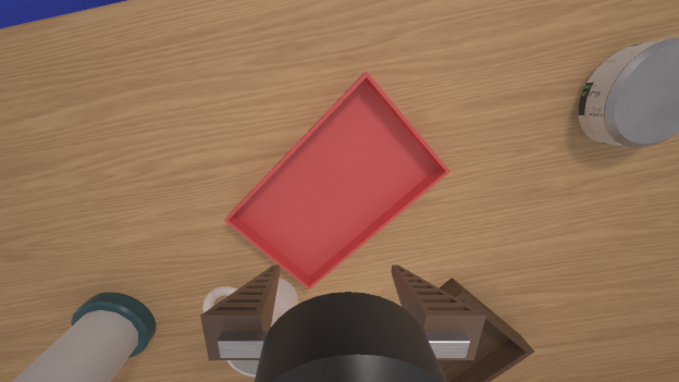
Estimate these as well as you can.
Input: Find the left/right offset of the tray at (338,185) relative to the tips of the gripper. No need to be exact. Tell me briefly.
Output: 10 millimeters to the right, approximately.
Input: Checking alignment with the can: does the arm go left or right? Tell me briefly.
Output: That's right.
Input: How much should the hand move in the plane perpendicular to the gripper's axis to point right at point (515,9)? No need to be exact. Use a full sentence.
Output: The offset is 156 millimeters to the right and 167 millimeters up.
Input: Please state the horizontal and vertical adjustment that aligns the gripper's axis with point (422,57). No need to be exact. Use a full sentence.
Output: The offset is 82 millimeters to the right and 131 millimeters up.
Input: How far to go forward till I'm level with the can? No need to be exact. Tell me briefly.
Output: 101 millimeters from the fingertips.
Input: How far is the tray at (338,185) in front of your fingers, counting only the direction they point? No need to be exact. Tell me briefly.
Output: 134 millimeters from the fingertips.
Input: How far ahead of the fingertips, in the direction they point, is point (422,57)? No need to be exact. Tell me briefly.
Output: 136 millimeters in the pointing direction.
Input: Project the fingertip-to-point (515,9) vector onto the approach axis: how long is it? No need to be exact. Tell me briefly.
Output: Around 136 millimeters forward.
